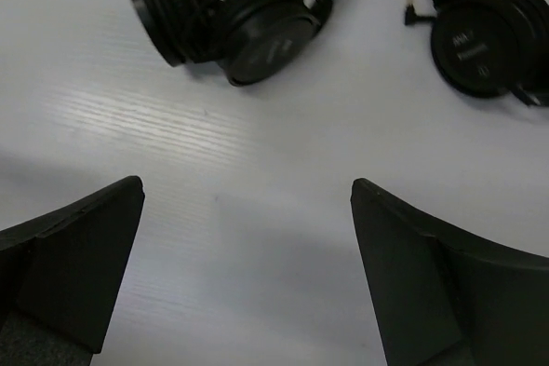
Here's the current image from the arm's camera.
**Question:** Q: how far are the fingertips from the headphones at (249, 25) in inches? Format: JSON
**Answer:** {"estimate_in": 3.9}

